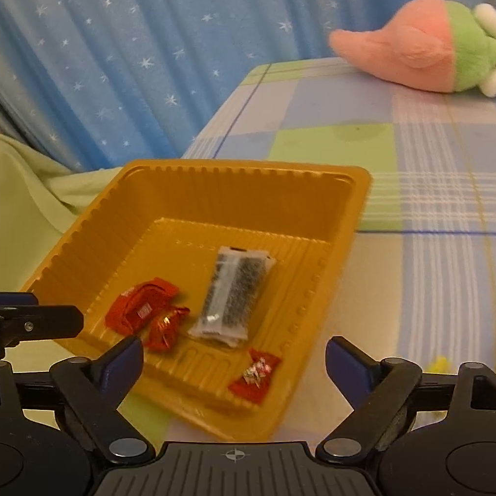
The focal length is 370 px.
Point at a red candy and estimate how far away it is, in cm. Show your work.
Position in the image: (163, 332)
Edge pixels: (155, 350), (175, 307)
Span in the image = √((175 − 155)² + (350 − 307)²) = 47 px
Actual span ≈ 3.9 cm
Distance from the camera = focal length × actual span ÷ span in the image = 370 × 3.9 ÷ 47 = 30.7 cm
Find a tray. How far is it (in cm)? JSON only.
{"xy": [163, 219], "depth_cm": 40.9}
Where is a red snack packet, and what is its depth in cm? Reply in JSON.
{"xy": [253, 385], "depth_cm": 23.4}
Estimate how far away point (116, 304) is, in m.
0.311
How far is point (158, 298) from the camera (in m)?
0.312
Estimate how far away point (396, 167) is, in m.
0.341
